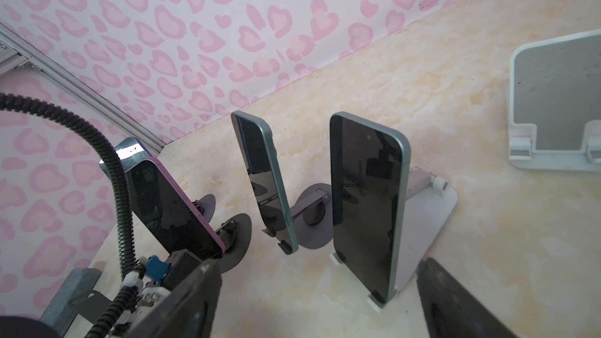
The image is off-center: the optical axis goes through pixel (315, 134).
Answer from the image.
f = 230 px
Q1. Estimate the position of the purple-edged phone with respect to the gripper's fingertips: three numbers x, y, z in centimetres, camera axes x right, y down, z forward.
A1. (-18.8, 2.3, 18.7)

